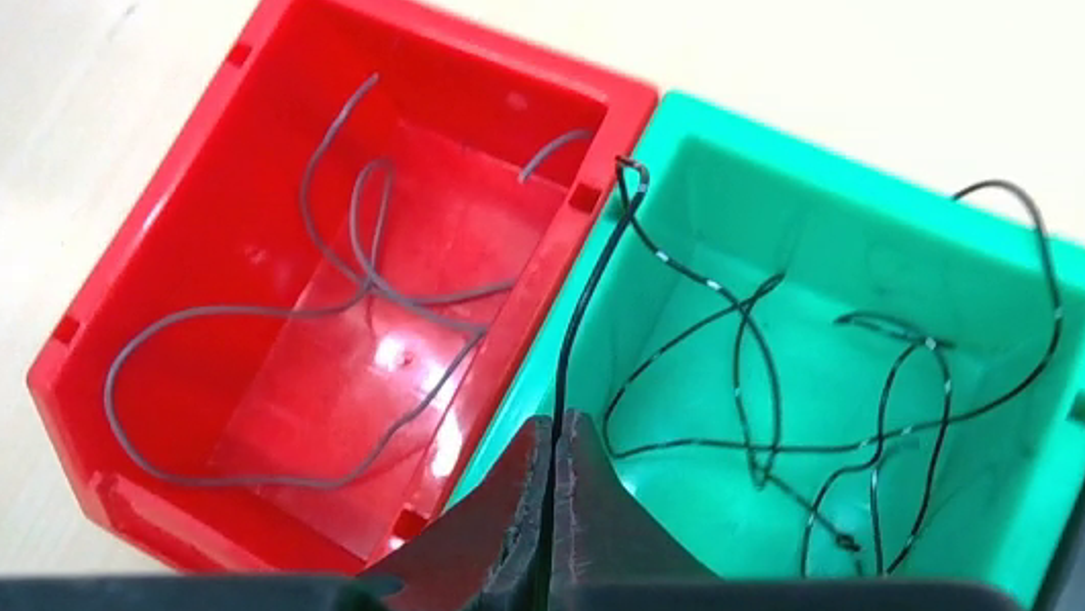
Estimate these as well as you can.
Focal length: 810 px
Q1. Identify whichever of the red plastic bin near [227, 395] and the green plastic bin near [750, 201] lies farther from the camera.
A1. The red plastic bin.

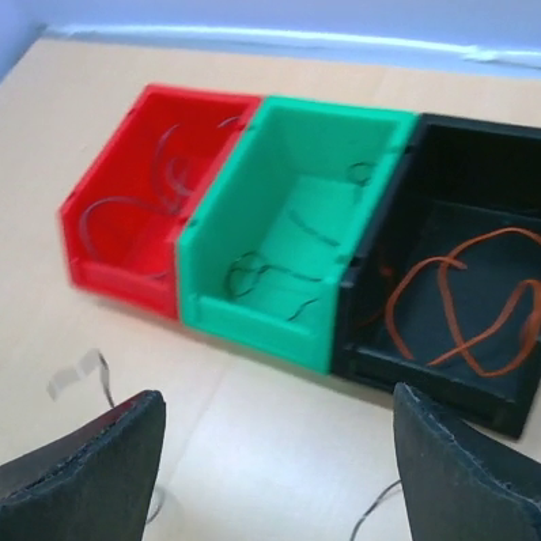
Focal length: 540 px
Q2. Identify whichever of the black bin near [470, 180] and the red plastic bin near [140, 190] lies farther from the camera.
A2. The red plastic bin.

